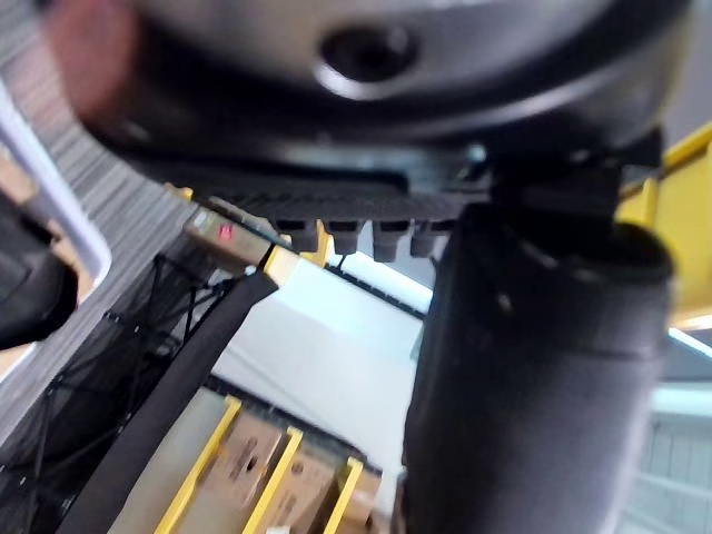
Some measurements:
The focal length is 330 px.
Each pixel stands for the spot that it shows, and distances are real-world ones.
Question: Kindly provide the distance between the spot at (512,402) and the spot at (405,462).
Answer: ~2.9 centimetres

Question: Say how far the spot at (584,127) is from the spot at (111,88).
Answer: ~6.2 centimetres

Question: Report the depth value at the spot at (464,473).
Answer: ~4.9 centimetres

